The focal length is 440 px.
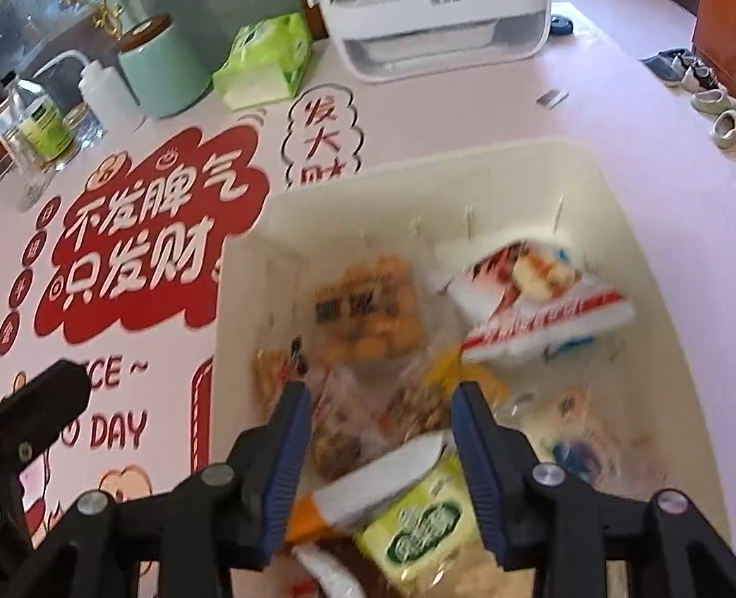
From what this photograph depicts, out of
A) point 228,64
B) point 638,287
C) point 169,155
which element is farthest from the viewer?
point 169,155

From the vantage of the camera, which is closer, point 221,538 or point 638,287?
point 221,538

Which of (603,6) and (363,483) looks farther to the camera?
(603,6)

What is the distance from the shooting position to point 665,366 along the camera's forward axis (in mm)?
183

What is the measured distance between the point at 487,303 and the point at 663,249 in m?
0.179

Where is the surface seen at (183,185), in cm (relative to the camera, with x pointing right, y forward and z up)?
(-21.0, 44.5, 12.7)

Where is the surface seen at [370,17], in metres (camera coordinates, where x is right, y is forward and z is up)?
(0.001, 0.362, 0.279)

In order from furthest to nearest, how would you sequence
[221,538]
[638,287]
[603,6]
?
[603,6] → [638,287] → [221,538]

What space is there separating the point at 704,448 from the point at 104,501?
224 millimetres

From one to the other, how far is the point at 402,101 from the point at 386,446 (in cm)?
35.9

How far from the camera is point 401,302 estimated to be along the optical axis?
265mm

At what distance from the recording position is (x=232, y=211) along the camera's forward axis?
0.403 m

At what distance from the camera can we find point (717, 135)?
113.7cm

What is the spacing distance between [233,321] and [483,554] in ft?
0.616

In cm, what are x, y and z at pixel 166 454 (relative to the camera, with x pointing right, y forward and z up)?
(-15.6, 29.4, -12.2)

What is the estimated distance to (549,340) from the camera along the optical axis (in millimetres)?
205

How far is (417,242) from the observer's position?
0.316 metres

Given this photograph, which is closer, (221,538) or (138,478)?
(221,538)

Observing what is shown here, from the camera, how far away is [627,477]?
181 mm

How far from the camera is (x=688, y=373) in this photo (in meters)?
0.161

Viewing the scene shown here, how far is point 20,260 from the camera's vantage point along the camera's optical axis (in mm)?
475

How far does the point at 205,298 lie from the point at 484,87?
0.357m

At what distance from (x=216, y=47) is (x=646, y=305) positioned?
2.212 feet
